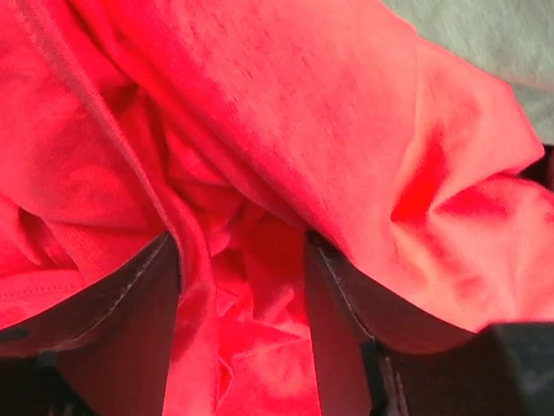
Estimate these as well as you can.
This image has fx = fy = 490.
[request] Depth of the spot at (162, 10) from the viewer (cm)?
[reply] 10.9 cm.
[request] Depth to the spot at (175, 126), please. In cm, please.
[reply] 13.4 cm.
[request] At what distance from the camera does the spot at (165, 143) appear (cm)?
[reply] 14.3 cm.
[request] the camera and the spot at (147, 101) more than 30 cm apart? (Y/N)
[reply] N.
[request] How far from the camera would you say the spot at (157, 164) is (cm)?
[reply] 14.5 cm.
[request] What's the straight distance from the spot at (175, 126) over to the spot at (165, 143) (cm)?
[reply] 1.0 cm.
